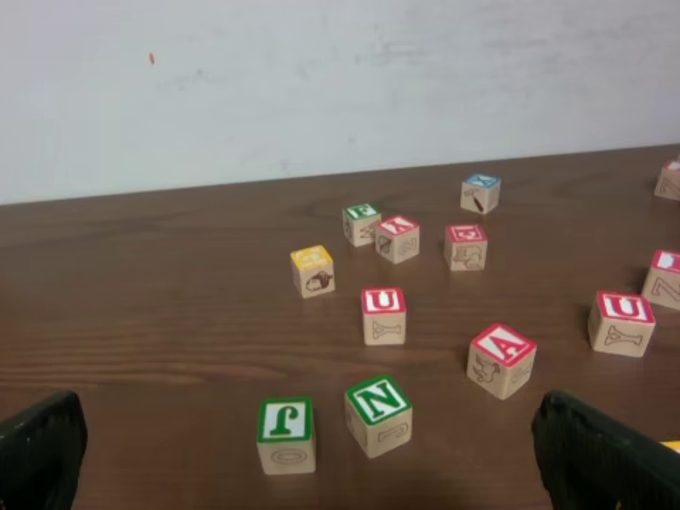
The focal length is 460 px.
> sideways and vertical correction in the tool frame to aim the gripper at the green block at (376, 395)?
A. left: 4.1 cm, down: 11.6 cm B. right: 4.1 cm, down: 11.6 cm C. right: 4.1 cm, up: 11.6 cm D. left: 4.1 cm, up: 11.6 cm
B. right: 4.1 cm, down: 11.6 cm
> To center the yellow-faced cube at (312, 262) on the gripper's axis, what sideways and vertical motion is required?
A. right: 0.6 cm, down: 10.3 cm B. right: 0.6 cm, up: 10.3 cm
A. right: 0.6 cm, down: 10.3 cm
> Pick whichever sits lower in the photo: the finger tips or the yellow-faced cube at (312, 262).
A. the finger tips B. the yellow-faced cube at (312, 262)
A. the finger tips
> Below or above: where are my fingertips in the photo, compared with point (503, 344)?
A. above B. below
B. below
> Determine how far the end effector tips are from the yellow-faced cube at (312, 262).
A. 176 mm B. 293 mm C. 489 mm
B. 293 mm
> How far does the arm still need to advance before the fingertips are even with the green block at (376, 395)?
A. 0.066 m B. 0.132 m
B. 0.132 m
